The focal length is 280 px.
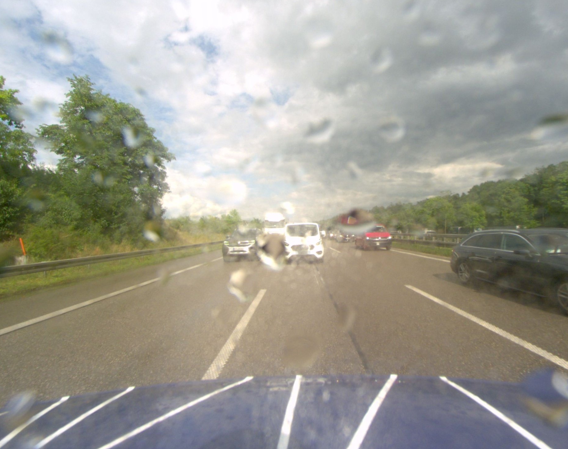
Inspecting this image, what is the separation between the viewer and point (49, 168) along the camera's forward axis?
2210 centimetres

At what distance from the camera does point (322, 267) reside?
12.4m

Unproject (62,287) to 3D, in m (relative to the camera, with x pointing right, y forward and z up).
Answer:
(-7.32, 9.70, -2.12)

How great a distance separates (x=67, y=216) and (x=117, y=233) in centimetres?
334

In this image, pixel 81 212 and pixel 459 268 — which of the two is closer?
pixel 459 268

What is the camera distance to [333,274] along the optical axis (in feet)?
34.1

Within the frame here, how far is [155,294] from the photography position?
812 cm

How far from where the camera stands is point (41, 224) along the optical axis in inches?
582

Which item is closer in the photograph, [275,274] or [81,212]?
[275,274]

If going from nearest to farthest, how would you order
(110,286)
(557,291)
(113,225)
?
(557,291)
(110,286)
(113,225)

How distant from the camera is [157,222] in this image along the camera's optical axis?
1113 inches

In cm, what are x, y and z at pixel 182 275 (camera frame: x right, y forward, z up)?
(-412, 1172, -210)

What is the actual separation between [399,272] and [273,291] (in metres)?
5.33

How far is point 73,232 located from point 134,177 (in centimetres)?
853

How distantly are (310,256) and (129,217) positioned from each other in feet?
46.1

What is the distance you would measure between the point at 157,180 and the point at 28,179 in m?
9.09

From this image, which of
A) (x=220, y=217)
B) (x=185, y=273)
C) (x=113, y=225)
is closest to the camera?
(x=185, y=273)

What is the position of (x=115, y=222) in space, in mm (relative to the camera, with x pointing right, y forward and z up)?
(-11524, 20055, 116)

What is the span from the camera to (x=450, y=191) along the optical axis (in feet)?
241

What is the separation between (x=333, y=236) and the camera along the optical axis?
44375 millimetres

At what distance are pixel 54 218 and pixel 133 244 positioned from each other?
551 cm

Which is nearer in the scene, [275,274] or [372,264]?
[275,274]

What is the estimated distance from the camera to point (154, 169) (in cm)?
2726
